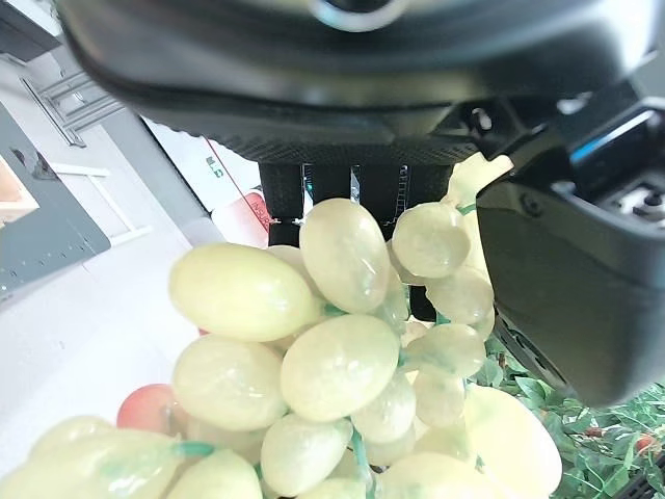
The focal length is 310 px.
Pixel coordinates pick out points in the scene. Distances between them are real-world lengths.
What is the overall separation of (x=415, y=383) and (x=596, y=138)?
7.6 centimetres

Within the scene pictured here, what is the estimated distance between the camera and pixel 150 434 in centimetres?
7.1

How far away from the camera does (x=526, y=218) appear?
6.2cm

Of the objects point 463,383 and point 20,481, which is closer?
point 20,481

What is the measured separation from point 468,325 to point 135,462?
0.289 feet

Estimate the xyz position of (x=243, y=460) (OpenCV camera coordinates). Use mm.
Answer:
(-25, 48, 75)

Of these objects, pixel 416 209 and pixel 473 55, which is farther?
pixel 416 209

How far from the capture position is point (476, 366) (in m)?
0.10

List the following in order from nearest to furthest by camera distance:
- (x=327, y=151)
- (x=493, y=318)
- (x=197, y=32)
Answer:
1. (x=197, y=32)
2. (x=327, y=151)
3. (x=493, y=318)

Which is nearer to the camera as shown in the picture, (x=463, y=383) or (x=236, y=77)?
(x=236, y=77)

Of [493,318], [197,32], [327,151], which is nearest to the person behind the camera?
[197,32]

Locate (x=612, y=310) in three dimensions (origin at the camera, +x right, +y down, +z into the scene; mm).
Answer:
(46, 9, 55)

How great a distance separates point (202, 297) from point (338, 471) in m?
0.06

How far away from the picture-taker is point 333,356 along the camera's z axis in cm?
7.3

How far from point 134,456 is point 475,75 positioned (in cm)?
9.6

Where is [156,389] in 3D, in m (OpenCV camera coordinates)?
(-0.050, 0.034, 0.081)

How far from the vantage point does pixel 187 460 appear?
0.07 m

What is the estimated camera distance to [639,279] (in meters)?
0.05

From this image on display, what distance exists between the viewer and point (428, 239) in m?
0.09

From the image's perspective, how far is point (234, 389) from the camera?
0.07 metres

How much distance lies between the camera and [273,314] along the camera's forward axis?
7.5 cm

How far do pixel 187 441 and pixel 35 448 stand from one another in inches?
1.21

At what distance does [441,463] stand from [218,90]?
0.348 ft
